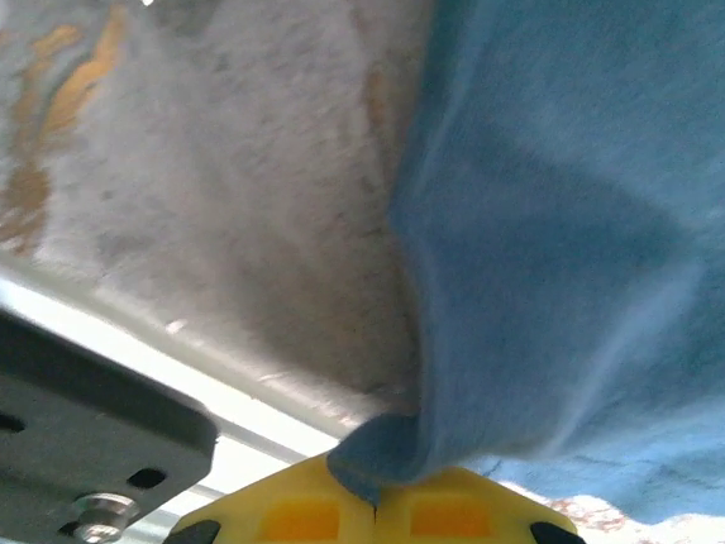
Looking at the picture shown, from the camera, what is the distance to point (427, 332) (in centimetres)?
8.2

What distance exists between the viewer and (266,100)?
2.49 inches

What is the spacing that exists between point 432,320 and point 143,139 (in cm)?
5.0

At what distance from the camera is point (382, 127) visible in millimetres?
66

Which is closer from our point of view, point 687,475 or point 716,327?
point 716,327

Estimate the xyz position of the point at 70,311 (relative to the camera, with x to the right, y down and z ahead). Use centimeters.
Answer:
(-5.1, 0.7, 8.6)

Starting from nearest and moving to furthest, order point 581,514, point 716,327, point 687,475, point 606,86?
point 606,86 → point 716,327 → point 687,475 → point 581,514

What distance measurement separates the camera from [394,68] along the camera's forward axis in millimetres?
61

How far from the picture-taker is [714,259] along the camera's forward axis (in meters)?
0.083

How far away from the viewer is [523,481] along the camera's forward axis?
0.420ft

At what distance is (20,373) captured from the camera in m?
0.088

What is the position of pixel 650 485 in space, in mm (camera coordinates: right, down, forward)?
(79, 58, 132)

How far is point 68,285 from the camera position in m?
0.082

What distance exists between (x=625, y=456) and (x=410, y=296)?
76mm

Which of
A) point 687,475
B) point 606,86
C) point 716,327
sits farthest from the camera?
point 687,475

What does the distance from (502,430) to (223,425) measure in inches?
2.47

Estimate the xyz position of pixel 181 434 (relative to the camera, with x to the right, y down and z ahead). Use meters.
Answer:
(-0.038, 0.034, 0.103)

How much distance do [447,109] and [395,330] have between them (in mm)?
43

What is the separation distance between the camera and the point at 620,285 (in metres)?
0.082

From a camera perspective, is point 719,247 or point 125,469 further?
point 125,469

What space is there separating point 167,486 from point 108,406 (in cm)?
3.2

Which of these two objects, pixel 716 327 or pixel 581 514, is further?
pixel 581 514

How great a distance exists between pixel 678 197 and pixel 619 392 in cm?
4.2
